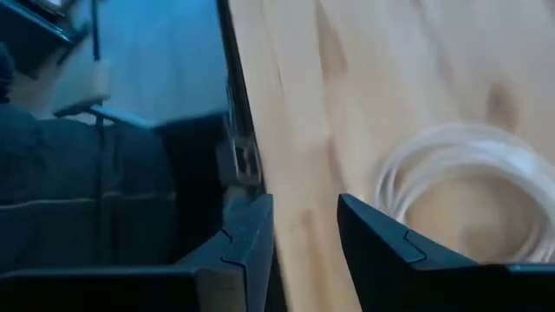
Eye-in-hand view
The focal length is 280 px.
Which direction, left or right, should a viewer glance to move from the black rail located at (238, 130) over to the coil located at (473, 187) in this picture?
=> Right
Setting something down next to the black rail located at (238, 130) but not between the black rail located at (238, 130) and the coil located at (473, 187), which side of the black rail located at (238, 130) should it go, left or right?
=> Left
